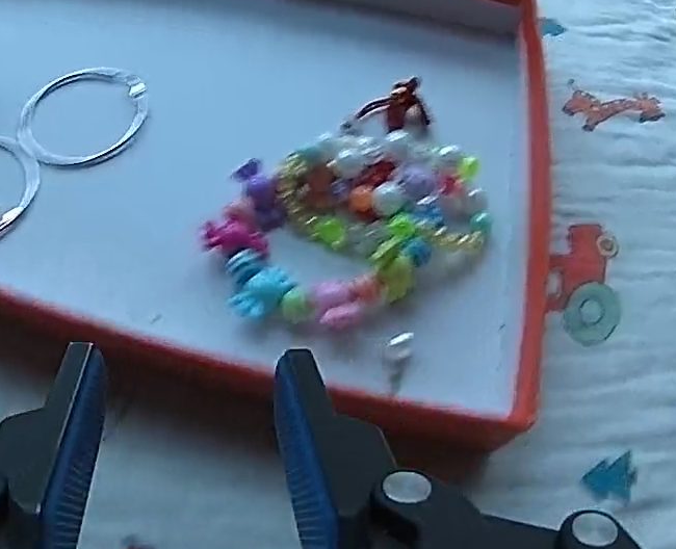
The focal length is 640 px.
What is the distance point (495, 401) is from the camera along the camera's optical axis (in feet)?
0.600

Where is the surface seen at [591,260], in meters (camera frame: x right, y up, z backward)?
(0.090, 0.003, -0.213)

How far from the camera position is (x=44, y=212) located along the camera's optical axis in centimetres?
20.0

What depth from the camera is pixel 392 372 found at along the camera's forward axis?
186mm

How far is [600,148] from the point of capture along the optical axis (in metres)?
0.239

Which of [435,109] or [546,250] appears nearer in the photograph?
[546,250]

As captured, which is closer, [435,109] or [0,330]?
[0,330]

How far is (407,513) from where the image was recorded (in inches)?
3.12

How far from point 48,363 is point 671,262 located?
0.215m

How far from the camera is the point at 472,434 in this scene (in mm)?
162

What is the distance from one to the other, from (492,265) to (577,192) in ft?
0.171

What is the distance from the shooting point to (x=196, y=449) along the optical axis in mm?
169

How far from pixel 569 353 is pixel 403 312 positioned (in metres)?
0.056

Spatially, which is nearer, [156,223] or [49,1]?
[156,223]

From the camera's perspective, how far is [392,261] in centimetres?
18.7

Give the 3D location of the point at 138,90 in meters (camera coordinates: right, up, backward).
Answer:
(-0.075, 0.071, -0.230)

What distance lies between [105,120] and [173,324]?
0.089m

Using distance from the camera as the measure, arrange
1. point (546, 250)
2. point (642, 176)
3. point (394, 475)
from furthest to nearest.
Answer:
1. point (642, 176)
2. point (546, 250)
3. point (394, 475)

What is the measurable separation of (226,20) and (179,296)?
13.3 cm

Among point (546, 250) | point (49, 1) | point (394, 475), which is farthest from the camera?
point (49, 1)

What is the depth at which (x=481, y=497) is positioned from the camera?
0.559 ft

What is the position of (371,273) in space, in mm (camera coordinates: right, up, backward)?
(10, 0, -188)

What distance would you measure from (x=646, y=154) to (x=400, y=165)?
115 mm
